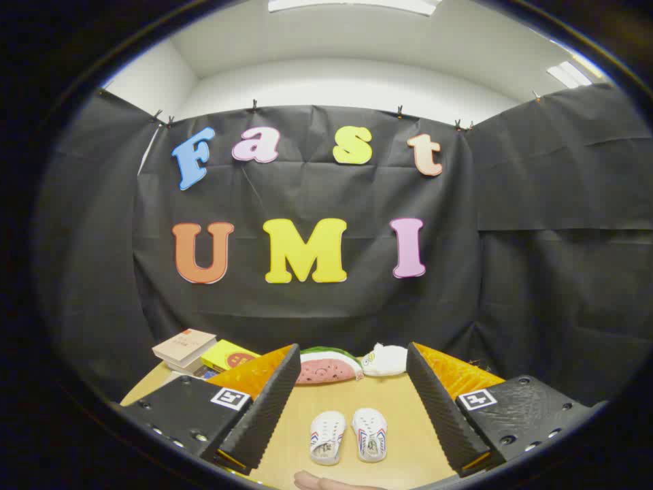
Q: Of the two, the table at (x=396, y=407) and point (x=391, y=114), which one is farther back?
A: point (x=391, y=114)
Q: Quick one: depth of point (x=286, y=135) in m? Digits only.
A: 0.860
Q: Judging from the image, how far is point (x=333, y=316) from the table at (x=396, y=407) in m? Digits only.
A: 0.474
Q: What distance is point (x=473, y=309) from the camera at in m? Digits only.
A: 0.826
Q: I want to know how far point (x=394, y=202) is from the camera. (Unit: m) Digits only.
A: 0.867
